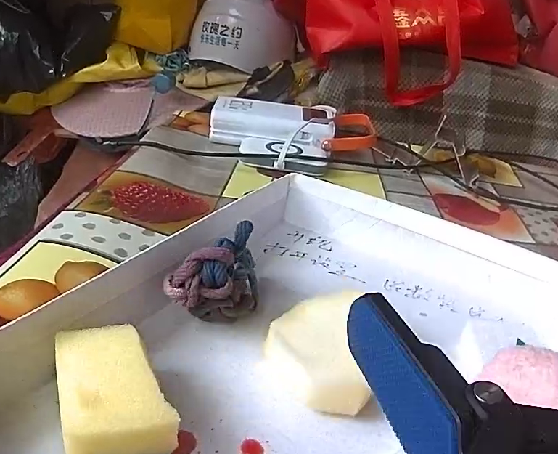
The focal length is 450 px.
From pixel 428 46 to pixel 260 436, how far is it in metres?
0.627

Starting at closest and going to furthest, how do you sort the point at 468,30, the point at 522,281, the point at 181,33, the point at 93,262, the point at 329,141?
1. the point at 93,262
2. the point at 522,281
3. the point at 329,141
4. the point at 468,30
5. the point at 181,33

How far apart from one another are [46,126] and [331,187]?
68.6cm

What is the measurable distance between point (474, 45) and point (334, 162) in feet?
1.282

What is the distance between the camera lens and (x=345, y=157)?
0.528 metres

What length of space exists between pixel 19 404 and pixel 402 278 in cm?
25.3

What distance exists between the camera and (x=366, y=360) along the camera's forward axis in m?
0.111

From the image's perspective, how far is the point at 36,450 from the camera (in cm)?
14.6

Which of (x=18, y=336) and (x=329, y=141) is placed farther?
(x=329, y=141)

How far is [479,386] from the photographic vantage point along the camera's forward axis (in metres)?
0.084

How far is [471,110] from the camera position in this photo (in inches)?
27.08

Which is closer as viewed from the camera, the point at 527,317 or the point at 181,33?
the point at 527,317

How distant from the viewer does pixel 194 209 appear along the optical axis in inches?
14.13

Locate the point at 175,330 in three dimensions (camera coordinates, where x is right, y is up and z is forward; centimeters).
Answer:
(-5.3, -5.6, 23.1)

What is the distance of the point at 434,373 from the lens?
0.286ft

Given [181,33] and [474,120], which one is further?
[181,33]

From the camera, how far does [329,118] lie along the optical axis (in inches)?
20.68

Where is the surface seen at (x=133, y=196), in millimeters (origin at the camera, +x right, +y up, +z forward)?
(-119, 24, 352)

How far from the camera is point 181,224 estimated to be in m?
0.337

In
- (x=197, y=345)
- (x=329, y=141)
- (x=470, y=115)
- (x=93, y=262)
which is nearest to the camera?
(x=197, y=345)

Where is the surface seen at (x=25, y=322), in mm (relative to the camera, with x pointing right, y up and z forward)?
(-102, -43, 161)

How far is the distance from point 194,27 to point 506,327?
0.746m

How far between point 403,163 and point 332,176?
103 mm
